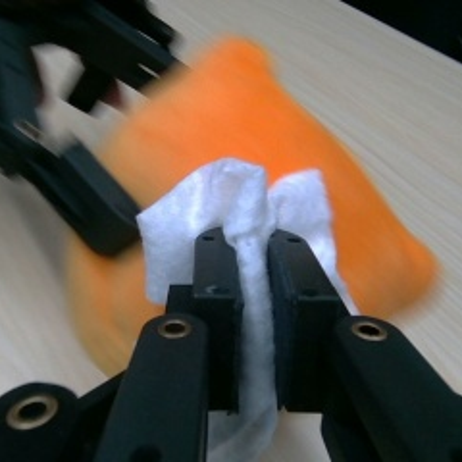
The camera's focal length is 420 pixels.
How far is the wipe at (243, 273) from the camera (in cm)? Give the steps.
Real size ≈ 5.7 cm
Edge pixels: (216, 162), (276, 405)
Size in pixels = √((276 - 216)² + (405 - 162)²) = 250 px
Distance = focal length · real size / size in pixels = 420 · 5.7 / 250 = 9.6 cm
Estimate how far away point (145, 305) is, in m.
0.112
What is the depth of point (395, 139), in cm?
35.4
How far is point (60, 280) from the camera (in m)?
0.229
